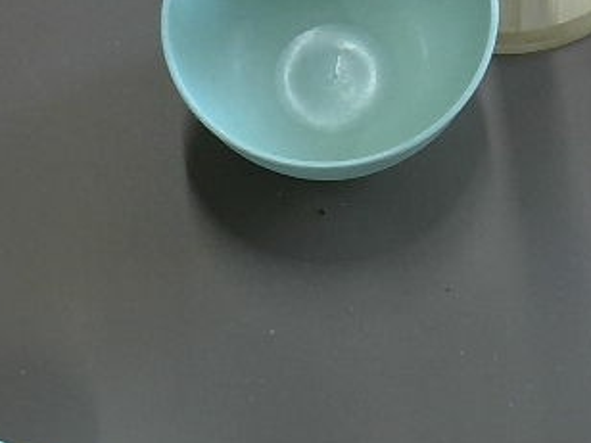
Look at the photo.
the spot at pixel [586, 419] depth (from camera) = 35.8 cm
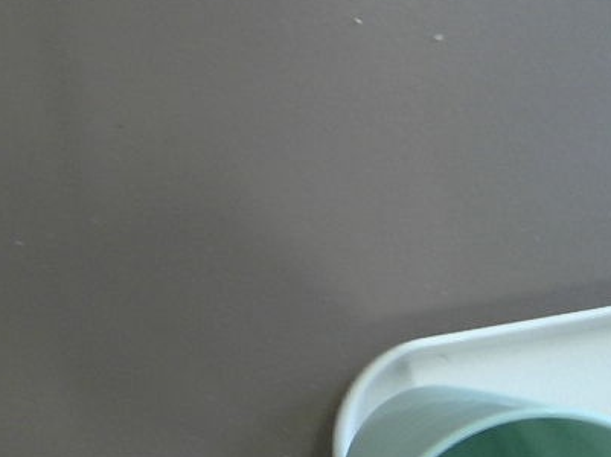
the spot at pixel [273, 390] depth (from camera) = 23.1 cm
